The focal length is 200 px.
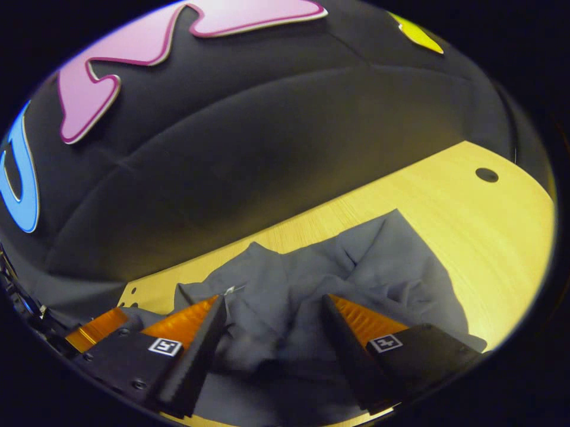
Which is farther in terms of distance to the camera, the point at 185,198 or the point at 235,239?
the point at 235,239

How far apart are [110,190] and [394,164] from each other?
1.556ft

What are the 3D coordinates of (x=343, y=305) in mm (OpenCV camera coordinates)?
(44, 76, 120)

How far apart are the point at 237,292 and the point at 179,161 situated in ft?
0.689

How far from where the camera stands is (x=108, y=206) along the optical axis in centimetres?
20.0

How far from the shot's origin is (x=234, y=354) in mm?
148

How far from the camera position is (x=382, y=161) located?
0.955 ft

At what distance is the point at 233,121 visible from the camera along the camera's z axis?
0.605 ft

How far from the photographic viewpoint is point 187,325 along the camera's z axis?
0.086 m

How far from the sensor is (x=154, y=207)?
0.774 feet

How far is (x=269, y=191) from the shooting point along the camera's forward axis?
0.924 feet

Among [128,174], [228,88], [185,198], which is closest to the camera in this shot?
[228,88]

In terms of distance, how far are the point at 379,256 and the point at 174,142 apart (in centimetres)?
26.8

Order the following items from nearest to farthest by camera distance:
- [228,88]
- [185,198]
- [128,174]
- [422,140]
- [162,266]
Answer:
[228,88], [128,174], [185,198], [422,140], [162,266]

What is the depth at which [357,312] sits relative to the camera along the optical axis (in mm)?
107

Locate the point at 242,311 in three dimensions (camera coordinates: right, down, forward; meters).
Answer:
(-0.050, 0.136, 0.200)

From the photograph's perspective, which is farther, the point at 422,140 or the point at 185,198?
the point at 422,140

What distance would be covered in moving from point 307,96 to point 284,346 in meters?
0.311

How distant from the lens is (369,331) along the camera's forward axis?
0.264 ft

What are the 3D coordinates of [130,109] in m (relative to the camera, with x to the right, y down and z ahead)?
(-0.165, -0.134, 0.125)

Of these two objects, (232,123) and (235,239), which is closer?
(232,123)

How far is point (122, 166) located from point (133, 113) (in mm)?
83

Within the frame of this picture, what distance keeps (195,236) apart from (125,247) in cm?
16.6
